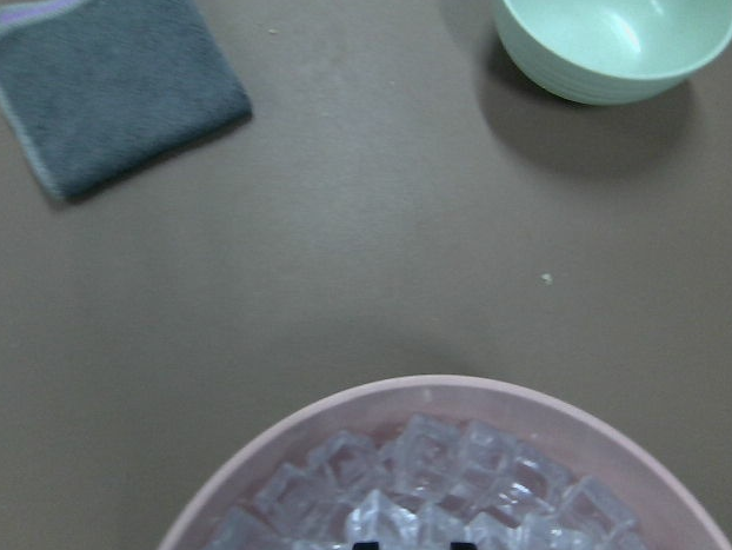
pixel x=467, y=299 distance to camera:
292 millimeters
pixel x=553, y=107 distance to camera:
332 millimeters
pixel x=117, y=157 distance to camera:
296 millimeters
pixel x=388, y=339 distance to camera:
284 millimeters
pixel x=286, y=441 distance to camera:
186 millimeters
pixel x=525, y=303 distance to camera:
293 millimeters
